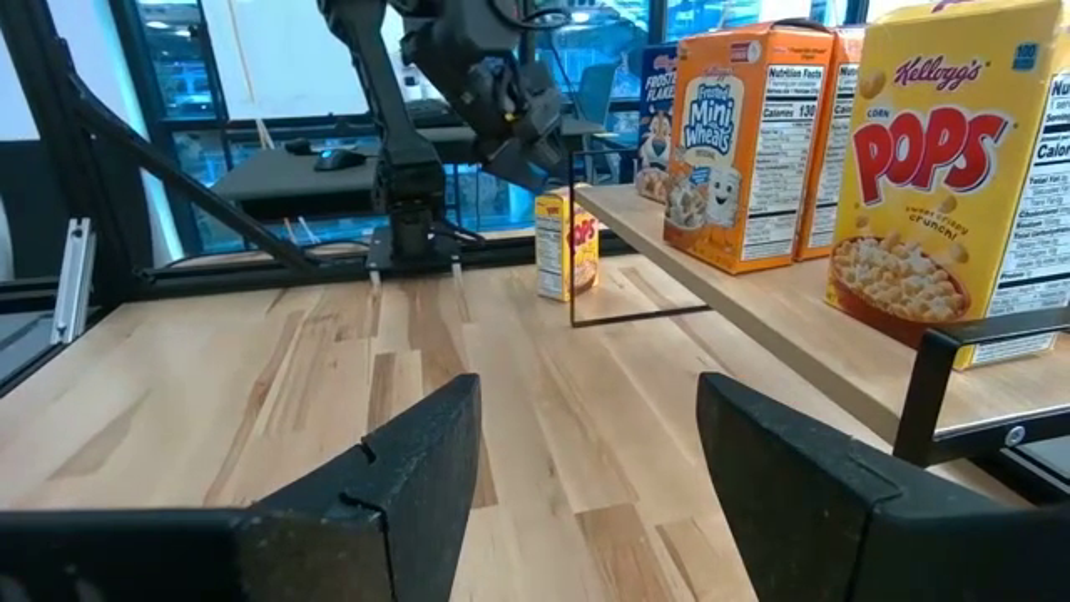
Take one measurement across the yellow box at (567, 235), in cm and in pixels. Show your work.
Real size ≈ 13.0 cm
Edges: (567, 189), (567, 300)
Size in the image = 300 − 189 = 111 px
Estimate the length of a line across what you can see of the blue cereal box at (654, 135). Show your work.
Real size ≈ 11.9 cm
Edges: (650, 197), (660, 45)
Size in the image = √((660 − 650)² + (197 − 45)²) = 152 px
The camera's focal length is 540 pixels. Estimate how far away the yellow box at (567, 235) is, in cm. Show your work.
Depth = focal length × real size ÷ size in the image = 540 × 13.0 ÷ 111 = 63.2 cm
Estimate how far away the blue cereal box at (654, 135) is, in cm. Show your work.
Depth = focal length × real size ÷ size in the image = 540 × 11.9 ÷ 152 = 42.3 cm
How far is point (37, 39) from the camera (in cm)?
55.1
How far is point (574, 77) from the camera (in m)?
3.489
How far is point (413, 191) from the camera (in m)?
0.695
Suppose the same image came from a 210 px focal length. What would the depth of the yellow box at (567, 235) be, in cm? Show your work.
Depth = focal length × real size ÷ size in the image = 210 × 13.0 ÷ 111 = 24.6 cm
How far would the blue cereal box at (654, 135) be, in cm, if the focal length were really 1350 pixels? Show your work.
Depth = focal length × real size ÷ size in the image = 1350 × 11.9 ÷ 152 = 105.7 cm
